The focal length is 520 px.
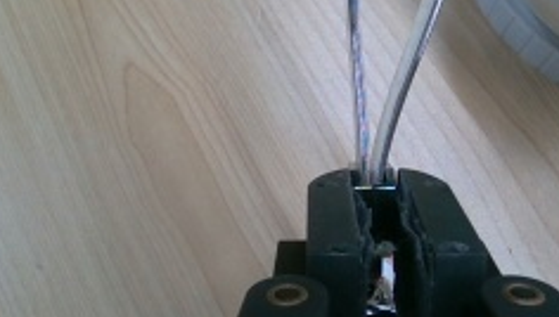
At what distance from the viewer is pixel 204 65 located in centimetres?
21.6

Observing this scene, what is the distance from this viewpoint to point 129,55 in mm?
220

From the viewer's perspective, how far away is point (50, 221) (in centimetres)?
20.5

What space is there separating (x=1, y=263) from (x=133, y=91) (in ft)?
0.270

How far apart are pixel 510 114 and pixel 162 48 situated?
144 mm

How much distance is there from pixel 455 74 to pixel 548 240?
0.074 metres

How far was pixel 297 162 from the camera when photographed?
20.2 cm

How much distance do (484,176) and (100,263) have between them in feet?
0.491

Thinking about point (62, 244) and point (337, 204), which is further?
point (62, 244)

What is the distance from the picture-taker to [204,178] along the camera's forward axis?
20.3cm

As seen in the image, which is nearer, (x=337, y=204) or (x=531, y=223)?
(x=337, y=204)

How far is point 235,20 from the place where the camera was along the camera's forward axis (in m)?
0.220

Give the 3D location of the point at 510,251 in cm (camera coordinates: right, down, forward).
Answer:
(8.7, 3.5, 18.4)

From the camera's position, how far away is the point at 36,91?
220mm

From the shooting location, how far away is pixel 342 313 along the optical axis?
77mm

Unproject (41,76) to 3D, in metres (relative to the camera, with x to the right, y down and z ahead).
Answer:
(-0.096, -0.033, 0.222)

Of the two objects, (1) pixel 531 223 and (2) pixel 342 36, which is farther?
(2) pixel 342 36
